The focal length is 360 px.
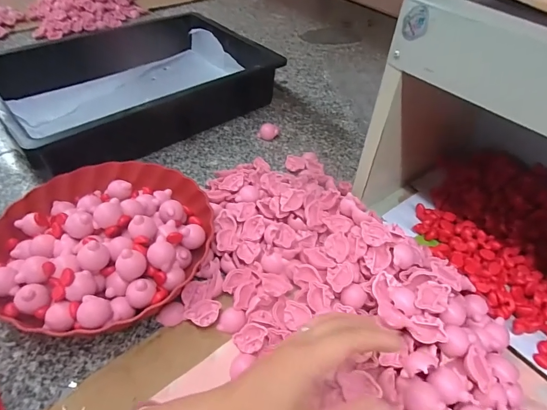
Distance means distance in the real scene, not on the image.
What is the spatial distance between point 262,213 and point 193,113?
243 mm

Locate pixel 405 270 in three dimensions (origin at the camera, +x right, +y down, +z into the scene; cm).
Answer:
(14.1, 7.0, 38.5)

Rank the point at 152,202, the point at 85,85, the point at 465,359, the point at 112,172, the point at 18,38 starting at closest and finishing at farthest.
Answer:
the point at 465,359 → the point at 152,202 → the point at 112,172 → the point at 85,85 → the point at 18,38

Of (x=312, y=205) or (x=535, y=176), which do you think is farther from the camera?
(x=535, y=176)

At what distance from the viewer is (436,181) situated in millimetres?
551

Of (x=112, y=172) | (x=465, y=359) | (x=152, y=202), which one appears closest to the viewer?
(x=465, y=359)

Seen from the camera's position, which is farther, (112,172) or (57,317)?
(112,172)

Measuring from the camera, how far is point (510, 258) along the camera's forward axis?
1.403 feet

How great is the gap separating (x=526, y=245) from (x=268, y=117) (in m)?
0.455

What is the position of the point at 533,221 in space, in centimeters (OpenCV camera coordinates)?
(33.5, 2.1, 46.0)

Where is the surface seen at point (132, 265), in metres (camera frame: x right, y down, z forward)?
(-0.140, 0.060, 0.366)

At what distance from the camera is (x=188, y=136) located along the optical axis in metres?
0.624

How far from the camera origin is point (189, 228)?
16.50 inches

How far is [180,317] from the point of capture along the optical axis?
38.4cm

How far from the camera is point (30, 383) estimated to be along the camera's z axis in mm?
345

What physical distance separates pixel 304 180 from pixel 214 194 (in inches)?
5.09

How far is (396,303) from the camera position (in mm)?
349

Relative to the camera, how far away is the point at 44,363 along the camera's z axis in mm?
358

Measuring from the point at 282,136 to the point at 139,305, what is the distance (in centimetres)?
38.5

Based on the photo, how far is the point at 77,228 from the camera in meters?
0.388

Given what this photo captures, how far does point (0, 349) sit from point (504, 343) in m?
0.495

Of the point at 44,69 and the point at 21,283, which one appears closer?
the point at 21,283

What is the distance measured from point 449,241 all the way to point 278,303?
0.764 feet
